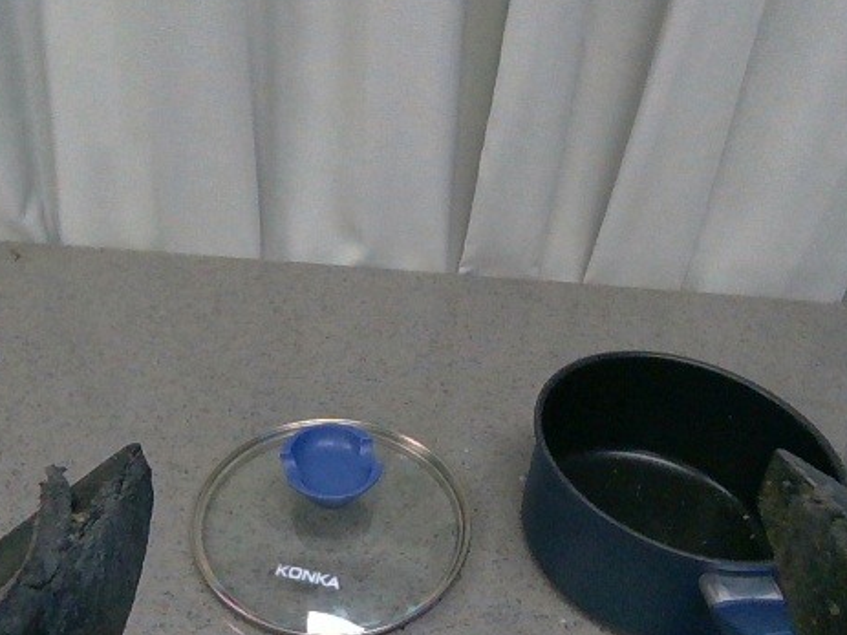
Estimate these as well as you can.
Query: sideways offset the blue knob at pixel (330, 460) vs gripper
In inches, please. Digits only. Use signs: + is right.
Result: -1.6
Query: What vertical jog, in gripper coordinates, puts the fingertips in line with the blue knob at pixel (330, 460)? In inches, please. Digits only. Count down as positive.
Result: 8.3
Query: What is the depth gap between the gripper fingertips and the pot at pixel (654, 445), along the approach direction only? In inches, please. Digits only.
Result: 12.7
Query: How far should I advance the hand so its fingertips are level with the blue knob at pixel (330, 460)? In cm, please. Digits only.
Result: 26.0
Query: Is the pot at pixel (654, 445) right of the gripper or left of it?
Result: right
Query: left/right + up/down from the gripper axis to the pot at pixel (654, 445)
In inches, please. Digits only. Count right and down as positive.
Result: [7.0, 9.9]
